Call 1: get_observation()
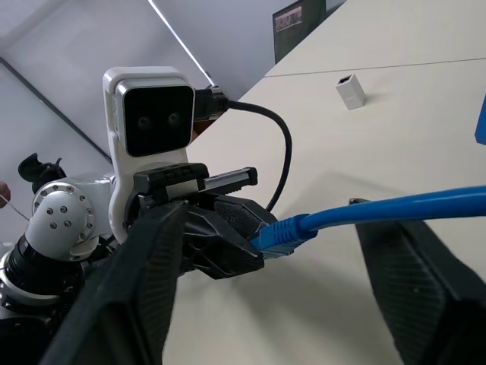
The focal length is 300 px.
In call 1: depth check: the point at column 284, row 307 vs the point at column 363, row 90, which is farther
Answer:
The more distant is the point at column 363, row 90.
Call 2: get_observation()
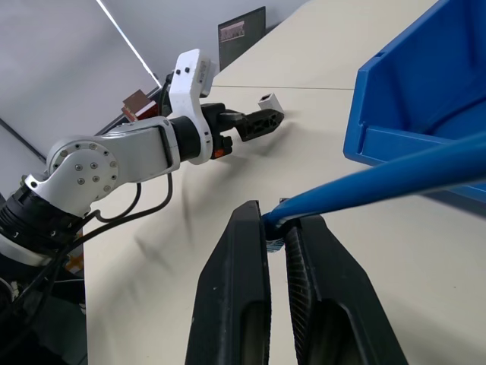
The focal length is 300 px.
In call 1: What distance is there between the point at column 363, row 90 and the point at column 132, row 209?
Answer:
Just about 0.295 m.
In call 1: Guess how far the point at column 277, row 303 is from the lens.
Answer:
The camera is 0.214 m from the point at column 277, row 303.
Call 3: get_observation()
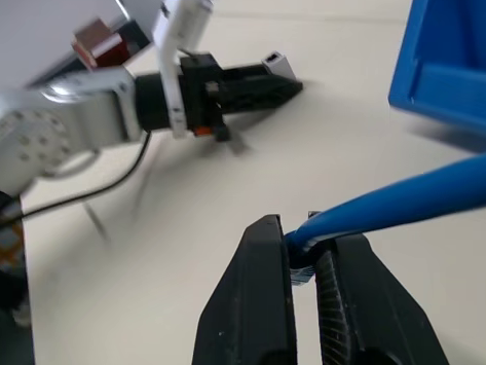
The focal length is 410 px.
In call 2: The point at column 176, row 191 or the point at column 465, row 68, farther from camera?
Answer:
The point at column 176, row 191 sits farther back.
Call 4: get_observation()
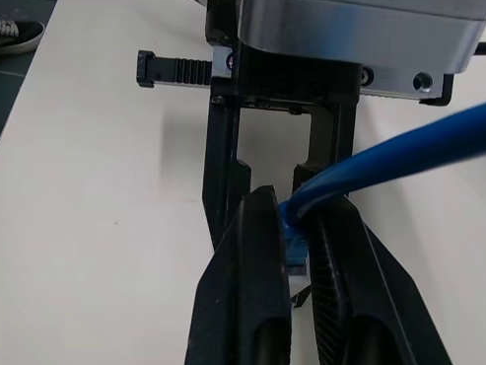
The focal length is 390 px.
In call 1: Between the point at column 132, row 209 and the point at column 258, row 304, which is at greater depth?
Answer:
It would be the point at column 258, row 304.
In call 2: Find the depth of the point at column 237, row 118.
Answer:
Estimated at 0.321 m.
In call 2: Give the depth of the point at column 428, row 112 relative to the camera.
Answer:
It's 0.225 m away.
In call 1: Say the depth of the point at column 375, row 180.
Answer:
Depth: 0.238 m.
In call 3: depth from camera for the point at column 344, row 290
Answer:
Roughly 0.067 m from the viewpoint.
